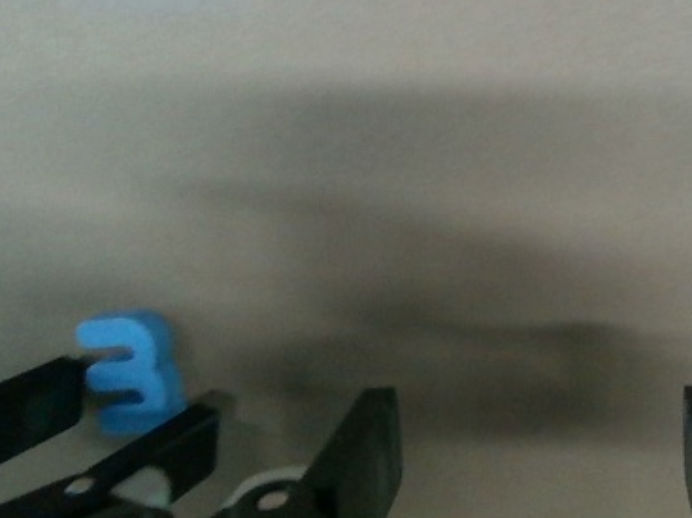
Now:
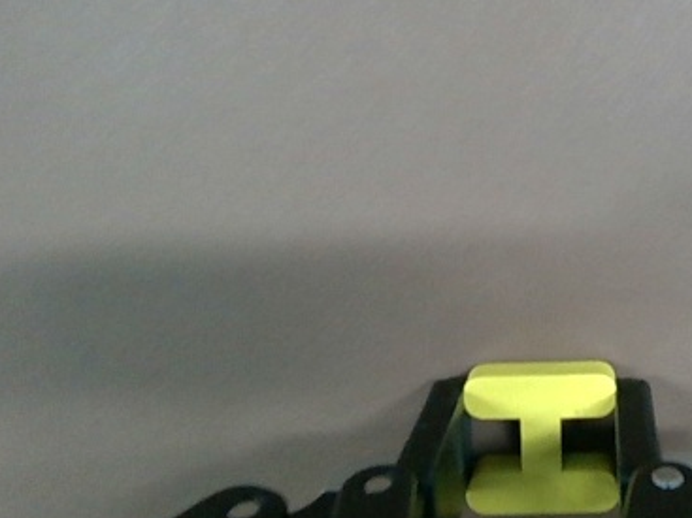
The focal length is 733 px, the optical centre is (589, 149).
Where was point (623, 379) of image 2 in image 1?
on the gripper
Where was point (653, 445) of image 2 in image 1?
on the gripper
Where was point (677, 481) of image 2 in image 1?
on the gripper
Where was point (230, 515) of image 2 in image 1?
on the gripper
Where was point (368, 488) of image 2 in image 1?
on the gripper
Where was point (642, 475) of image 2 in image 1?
on the gripper
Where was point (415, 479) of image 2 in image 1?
on the gripper
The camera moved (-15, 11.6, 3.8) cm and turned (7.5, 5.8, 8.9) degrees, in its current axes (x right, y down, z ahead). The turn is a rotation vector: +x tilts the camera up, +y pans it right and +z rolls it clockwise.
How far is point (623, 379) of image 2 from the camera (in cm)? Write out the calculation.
Same point in image 1: it moves with the camera, so can't triangulate
Estimated depth ≈ 15.4 cm
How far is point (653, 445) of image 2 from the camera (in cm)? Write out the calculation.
Same point in image 1: it moves with the camera, so can't triangulate
Estimated depth ≈ 12.9 cm
